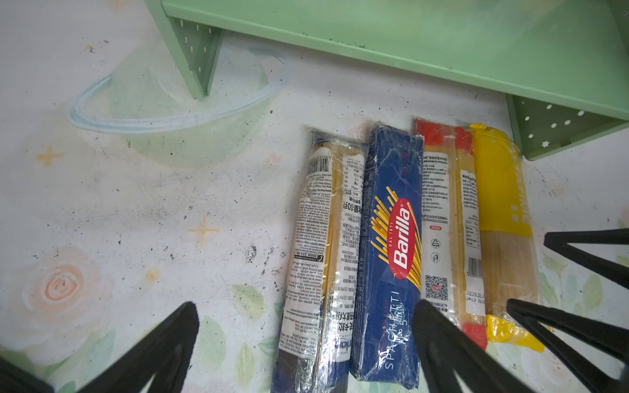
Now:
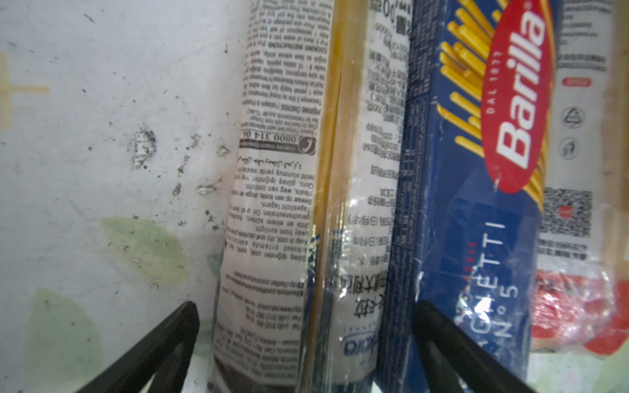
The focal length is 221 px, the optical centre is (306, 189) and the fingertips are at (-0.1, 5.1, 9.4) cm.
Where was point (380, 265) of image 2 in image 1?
[349, 309]
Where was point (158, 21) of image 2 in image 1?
[261, 201]
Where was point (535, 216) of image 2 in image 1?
[413, 289]
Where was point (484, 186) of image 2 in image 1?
[389, 275]
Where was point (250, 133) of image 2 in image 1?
[299, 253]
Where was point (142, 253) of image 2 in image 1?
[247, 301]
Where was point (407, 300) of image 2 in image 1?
[361, 326]
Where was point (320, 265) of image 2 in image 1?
[325, 307]
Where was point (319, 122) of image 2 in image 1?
[324, 249]
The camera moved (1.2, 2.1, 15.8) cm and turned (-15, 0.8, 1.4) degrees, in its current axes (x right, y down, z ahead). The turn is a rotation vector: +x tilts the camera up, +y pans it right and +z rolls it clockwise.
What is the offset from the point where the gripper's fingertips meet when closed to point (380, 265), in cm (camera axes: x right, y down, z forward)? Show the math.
Match in image 1: (349, 309)
Lens distortion: small
Corrected for the turn = (349, 309) rotated by (15, -0.8, -1.4) degrees = (344, 241)
Shift in x = 344 - 380 = -36 px
Pixels from centre = 344 - 306 = 38 px
Depth = (focal length · move right - pixels from centre · move ahead) / shift = (221 · 1.2 - 38 · 15.8) / (-36) = (265.2 - 600.4) / (-36) = -335.2 / (-36) = 9.3 cm
Right of the camera ≈ 3.1 cm
Down from the camera ≈ 3.0 cm
Offset = (right, down, depth) - fingertips = (3.1, 3.0, 9.3) - (-0.1, 5.1, 9.4) = (3.2, -2.1, -0.1) cm
Between the fingers? no
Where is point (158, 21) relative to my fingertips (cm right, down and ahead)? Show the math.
Match in image 1: (261, 201)
Lens distortion: small, but non-square pixels can throw off triangulation
Depth by eye ≈ 10.8 cm
Right of the camera ≈ -7.2 cm
Down from the camera ≈ -7.7 cm
Offset = (right, down, depth) - fingertips = (-7.2, -7.7, 10.8) - (-0.1, 5.1, 9.4) = (-7.1, -12.8, 1.4) cm
Between the fingers? no
